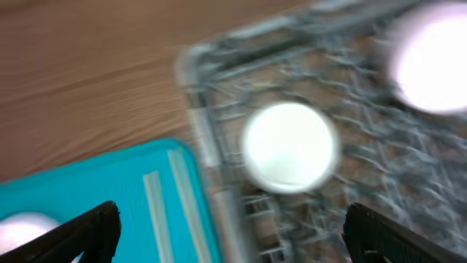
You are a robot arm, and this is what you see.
lateral offset of the white bowl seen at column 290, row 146 from the gripper fingers (cm)?

Right: 6.2 cm

gripper pushed 10 cm where it points... still short of the white bowl? Reply YES or NO.

YES

